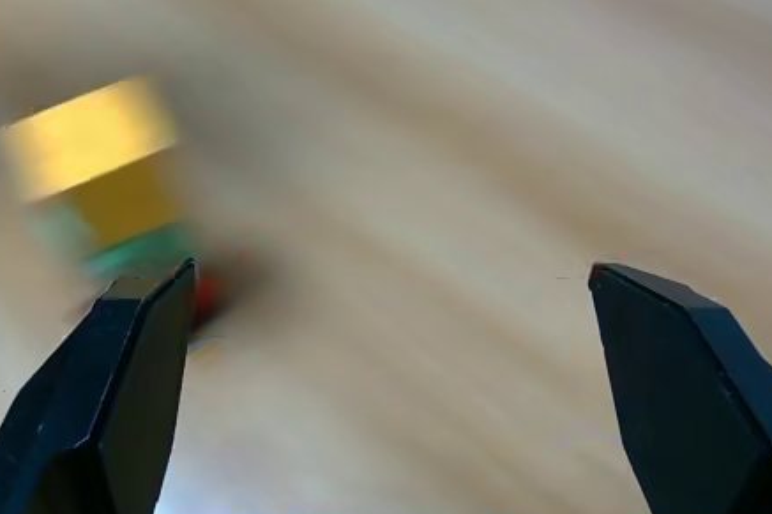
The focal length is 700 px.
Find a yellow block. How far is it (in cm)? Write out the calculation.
Location: (90, 154)
Opposite edges: (74, 99), (127, 239)
Apparent size = √((127 − 74)² + (239 − 99)²) = 150 px
Real size ≈ 5.4 cm
Depth = focal length × real size ÷ apparent size = 700 × 5.4 ÷ 150 = 25.2 cm
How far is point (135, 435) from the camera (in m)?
0.093
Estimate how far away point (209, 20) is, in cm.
46.0
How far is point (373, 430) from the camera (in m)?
0.292
